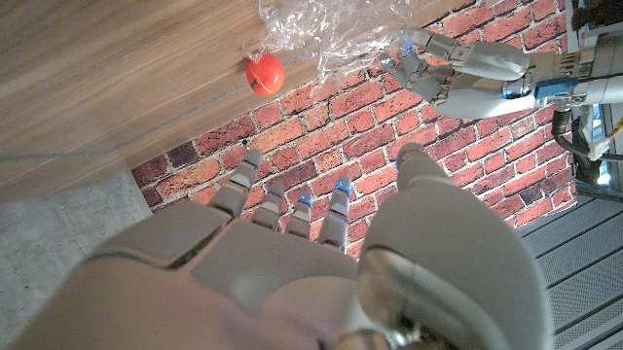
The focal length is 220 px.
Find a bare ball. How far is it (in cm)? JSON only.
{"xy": [263, 72], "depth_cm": 32.3}
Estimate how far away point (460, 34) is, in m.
0.735
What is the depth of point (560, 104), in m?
0.232
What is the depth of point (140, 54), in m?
0.212
